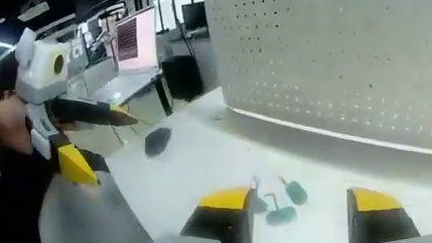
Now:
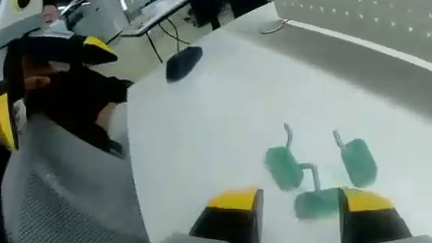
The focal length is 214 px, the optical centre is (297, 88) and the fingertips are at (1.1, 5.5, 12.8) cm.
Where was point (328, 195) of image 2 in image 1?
[284, 211]
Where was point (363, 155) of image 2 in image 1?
[299, 190]
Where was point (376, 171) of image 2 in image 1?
[306, 199]
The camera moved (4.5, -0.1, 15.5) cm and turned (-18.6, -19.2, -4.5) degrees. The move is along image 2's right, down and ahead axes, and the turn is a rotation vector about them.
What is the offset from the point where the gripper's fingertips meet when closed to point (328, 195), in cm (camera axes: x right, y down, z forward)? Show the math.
Same point in image 1: (284, 211)
Lens distortion: too large to triangulate
Depth ≈ 15.8 cm
Right of the camera ≈ 2.5 cm
Down from the camera ≈ 8.7 cm
From the fingertips = (right, down, depth) − fingertips = (2.5, 8.7, 15.8) − (1.1, 5.5, 12.8) = (1.4, 3.2, 3.0) cm
Between the fingers? no
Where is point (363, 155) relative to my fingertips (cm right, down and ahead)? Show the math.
Same point in image 1: (299, 190)
Lens distortion: too large to triangulate
Depth ≈ 17.1 cm
Right of the camera ≈ 5.6 cm
Down from the camera ≈ 5.7 cm
From the fingertips = (right, down, depth) − fingertips = (5.6, 5.7, 17.1) − (1.1, 5.5, 12.8) = (4.5, 0.2, 4.3) cm
Between the fingers? no
